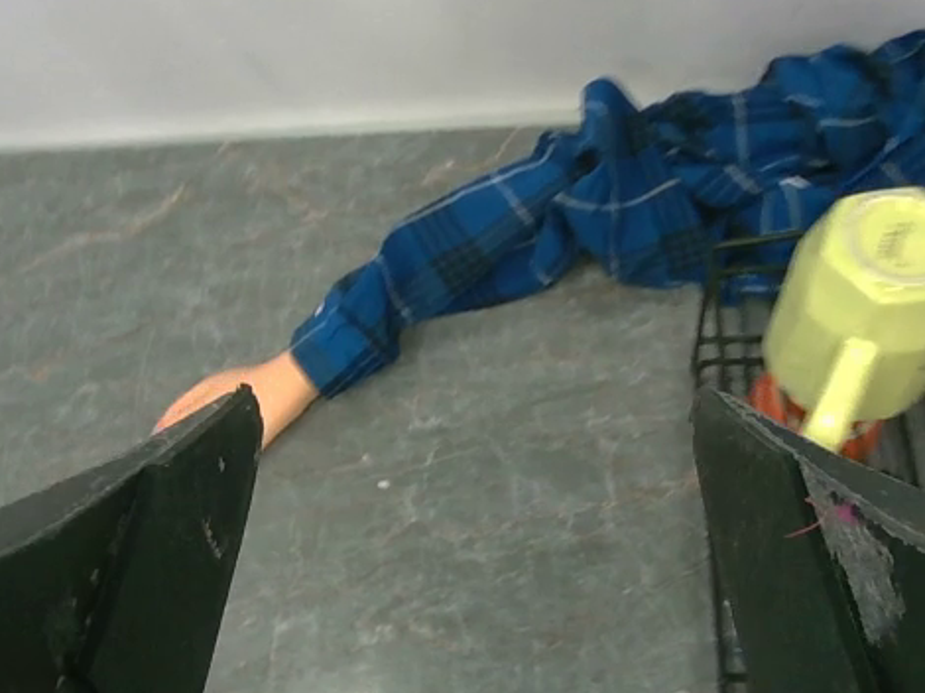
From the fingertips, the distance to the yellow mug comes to 9.5 in.
